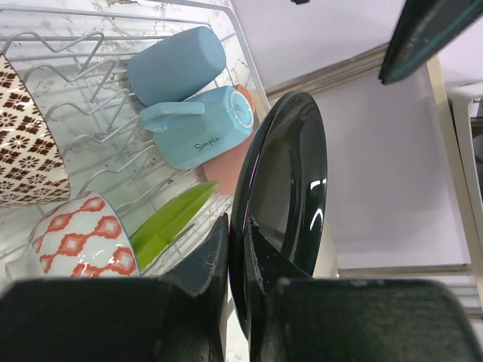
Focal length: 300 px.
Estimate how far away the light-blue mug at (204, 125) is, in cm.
36.5
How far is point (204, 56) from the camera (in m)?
0.320
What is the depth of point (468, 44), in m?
0.542
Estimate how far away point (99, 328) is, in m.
0.031
